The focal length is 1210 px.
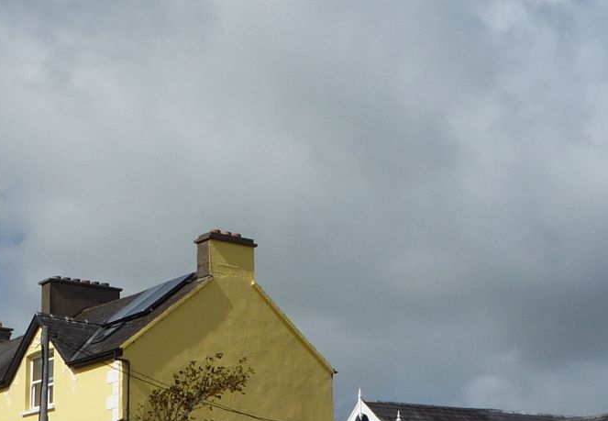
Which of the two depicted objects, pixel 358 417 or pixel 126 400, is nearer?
pixel 126 400

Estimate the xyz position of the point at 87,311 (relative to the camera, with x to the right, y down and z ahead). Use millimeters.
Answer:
(-7081, 3304, 39142)

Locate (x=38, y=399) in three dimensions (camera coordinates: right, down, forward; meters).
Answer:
(-7.80, 5.57, 35.00)

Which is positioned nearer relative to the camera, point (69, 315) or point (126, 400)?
point (126, 400)

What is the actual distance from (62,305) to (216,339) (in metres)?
7.18

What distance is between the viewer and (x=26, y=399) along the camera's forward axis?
34.9 m

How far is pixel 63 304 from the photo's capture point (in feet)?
128

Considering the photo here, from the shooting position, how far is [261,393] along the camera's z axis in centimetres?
3444

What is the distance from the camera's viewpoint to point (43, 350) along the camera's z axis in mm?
25591

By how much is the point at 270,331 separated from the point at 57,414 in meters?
6.60

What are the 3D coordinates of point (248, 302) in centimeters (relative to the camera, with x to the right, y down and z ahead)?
(-163, 268, 3524)

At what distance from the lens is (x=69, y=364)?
33.5m

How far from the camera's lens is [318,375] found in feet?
118

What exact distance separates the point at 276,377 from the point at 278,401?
2.29 ft

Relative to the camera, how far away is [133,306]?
34.8 metres

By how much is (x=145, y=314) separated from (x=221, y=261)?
110 inches

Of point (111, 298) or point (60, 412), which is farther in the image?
point (111, 298)

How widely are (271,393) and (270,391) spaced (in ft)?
0.27

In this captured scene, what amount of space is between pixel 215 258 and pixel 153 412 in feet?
17.1

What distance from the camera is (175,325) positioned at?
109ft

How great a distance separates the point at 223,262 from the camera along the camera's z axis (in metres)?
35.0
